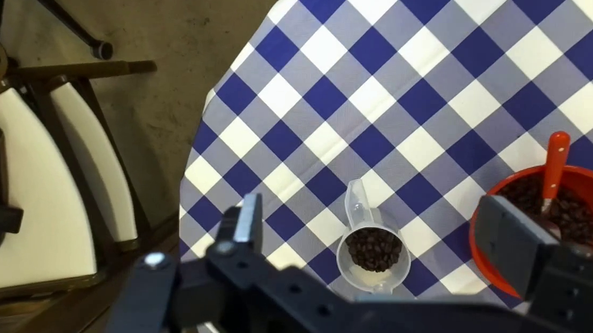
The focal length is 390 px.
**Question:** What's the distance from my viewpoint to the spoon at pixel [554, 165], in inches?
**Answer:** 15.6 in.

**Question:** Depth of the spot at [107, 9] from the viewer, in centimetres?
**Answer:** Maybe 128.8 cm.

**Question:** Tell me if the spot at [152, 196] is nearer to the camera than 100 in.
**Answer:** Yes.

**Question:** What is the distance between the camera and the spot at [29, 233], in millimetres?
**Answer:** Close to 889 mm.

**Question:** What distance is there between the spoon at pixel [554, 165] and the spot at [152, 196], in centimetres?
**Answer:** 131.9 cm

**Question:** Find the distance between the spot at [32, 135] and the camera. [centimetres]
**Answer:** About 78.9 cm from the camera.

